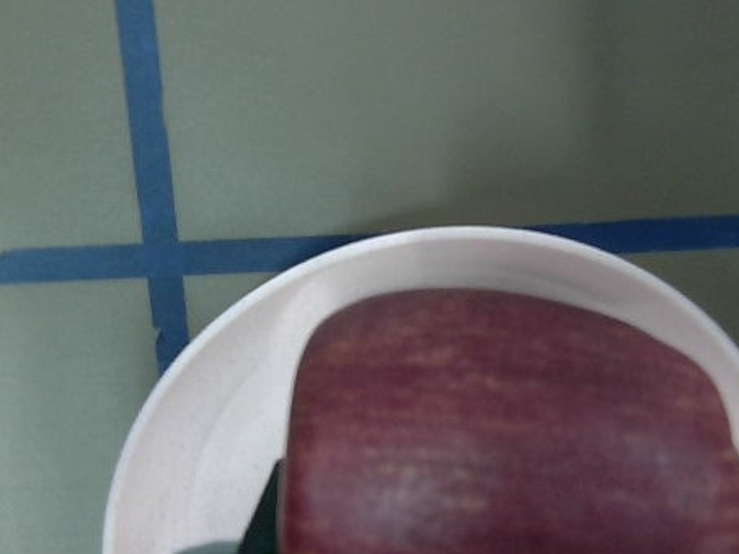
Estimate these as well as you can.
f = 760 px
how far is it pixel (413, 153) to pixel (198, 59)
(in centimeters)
roughly 6.3 cm
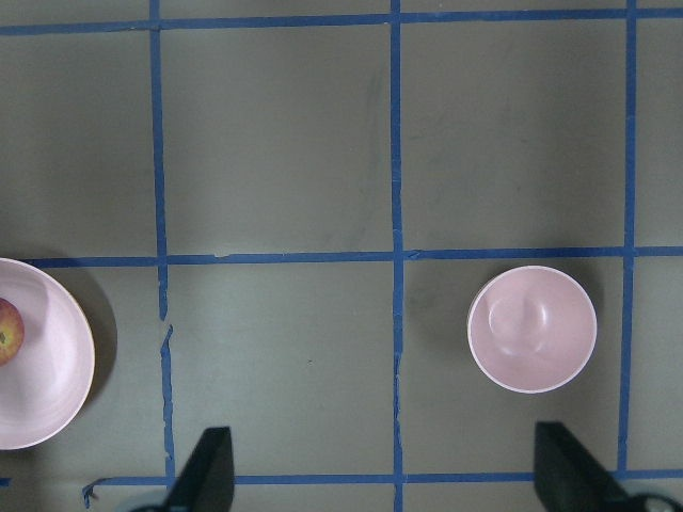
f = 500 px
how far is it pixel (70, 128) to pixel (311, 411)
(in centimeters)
roughly 38.2 cm
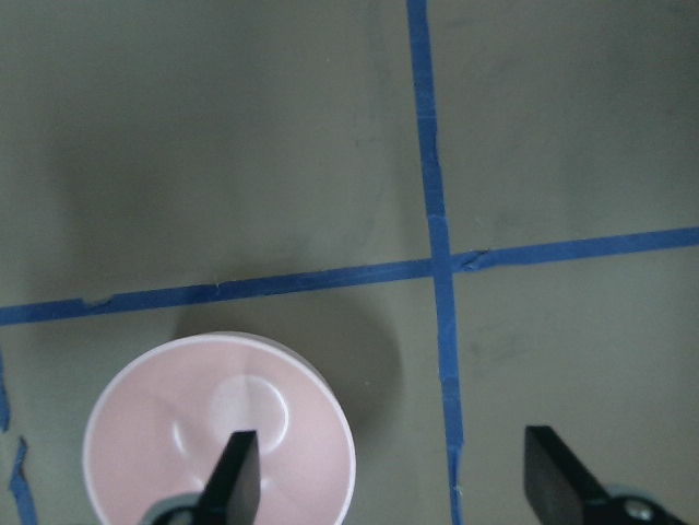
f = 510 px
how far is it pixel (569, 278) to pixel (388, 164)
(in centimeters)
roughly 11.2 cm
